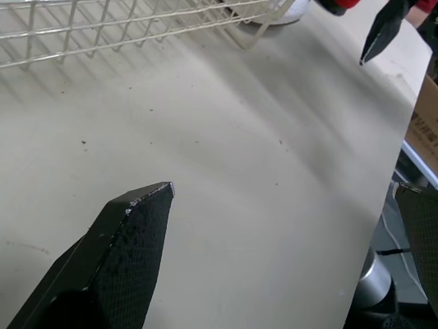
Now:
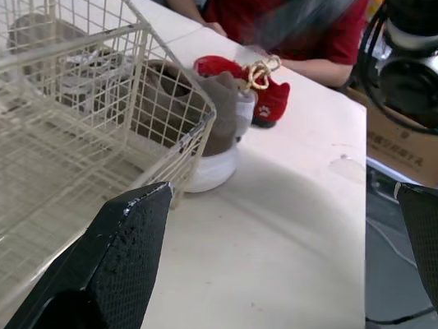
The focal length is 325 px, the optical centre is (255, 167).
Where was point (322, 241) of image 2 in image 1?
[360, 127]
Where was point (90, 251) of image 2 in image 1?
on the gripper
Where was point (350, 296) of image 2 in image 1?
[374, 182]
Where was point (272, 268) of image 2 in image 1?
[308, 120]
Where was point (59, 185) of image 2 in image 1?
out of view
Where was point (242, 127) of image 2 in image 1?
out of view
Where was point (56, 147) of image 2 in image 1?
out of view
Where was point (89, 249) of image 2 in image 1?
on the gripper
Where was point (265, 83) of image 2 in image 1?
out of view
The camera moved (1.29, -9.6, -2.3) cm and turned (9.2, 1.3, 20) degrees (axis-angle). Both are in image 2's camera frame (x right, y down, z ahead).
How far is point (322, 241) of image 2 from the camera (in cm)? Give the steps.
Same point in image 1: (360, 127)
Lens distortion: small
Corrected for the turn = (360, 127) rotated by (-9.2, -1.3, -20) degrees = (340, 147)
Parallax in y = 147 - 241 = -94 px
Pixels from centre = 147 - 167 = -20 px
Depth = (focal length * move down - pixels from centre * move ahead) / parallax = (325 * (-9.6) - (-20) * (-2.3)) / (-94) = (-3120 - 46) / (-94) = -3166 / (-94) = 33.7 cm
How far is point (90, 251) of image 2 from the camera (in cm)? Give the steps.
Same point in image 1: it moves with the camera, so can't triangulate
Estimated depth: about 6.1 cm
